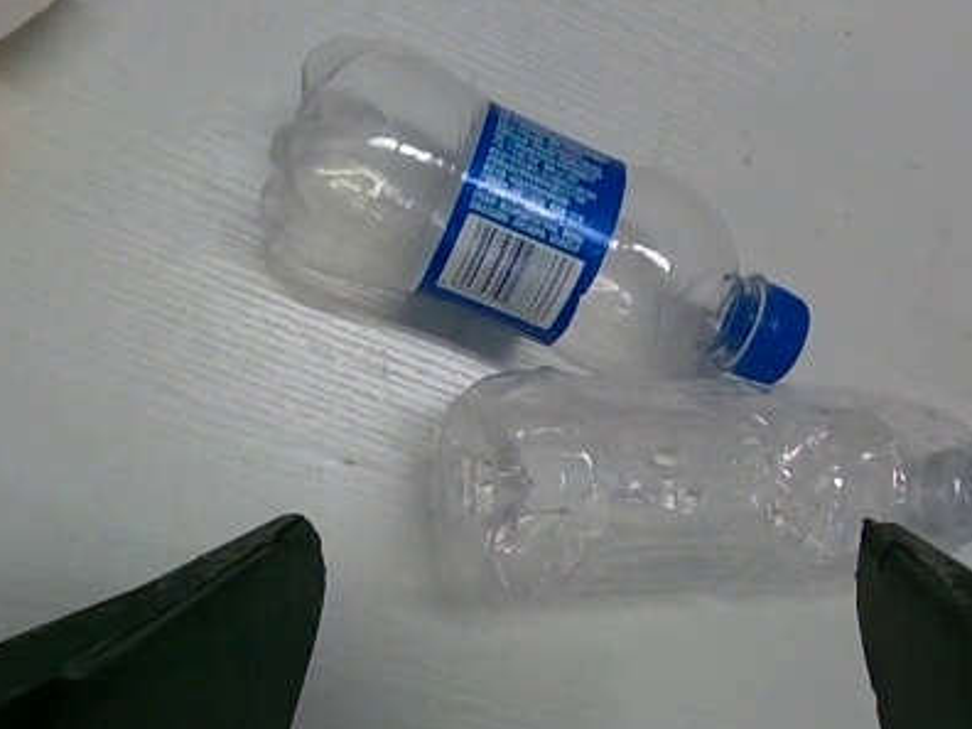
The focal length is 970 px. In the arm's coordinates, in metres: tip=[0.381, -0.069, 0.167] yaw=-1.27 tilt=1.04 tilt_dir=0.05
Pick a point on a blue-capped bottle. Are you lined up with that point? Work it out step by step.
Blue-capped bottle: at (411, 185)
Where the gripper would land if it went straight down: (411, 537)
Error right in the image: about -0.013 m
Error up in the image: about 0.088 m
Image right, in the arm's axes = (cos(yaw), sin(yaw)) = (cos(-1.27), sin(-1.27)) = (0.296, -0.955)
Image up, in the arm's axes = (-sin(yaw), cos(yaw)) = (0.955, 0.296)
Move = error right * image right + error up * image up = -0.013 * (0.296, -0.955) + 0.088 * (0.955, 0.296) = (0.080, 0.038) m
Target = tip + move = (0.381, -0.069) + (0.080, 0.038) = (0.461, -0.031) m
Distance to move = sqrt(0.080^2 + 0.038^2) = 0.089 m
Lined up (within 0.02 m)? 0.089 >= 0.02, so no
